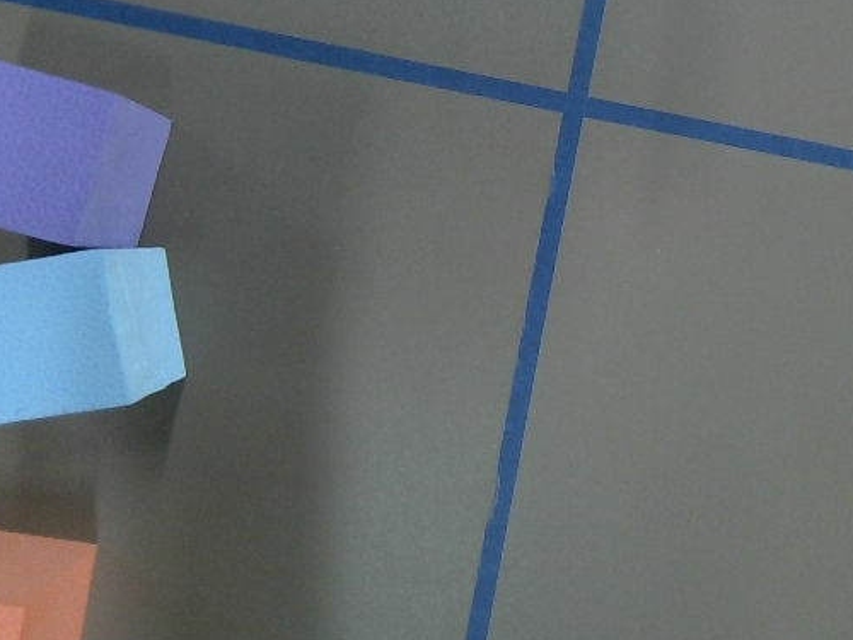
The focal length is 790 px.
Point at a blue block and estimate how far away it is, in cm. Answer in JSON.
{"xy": [77, 337], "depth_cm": 29.7}
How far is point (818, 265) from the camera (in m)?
0.39
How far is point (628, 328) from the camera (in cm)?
38.4
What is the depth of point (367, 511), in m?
0.37
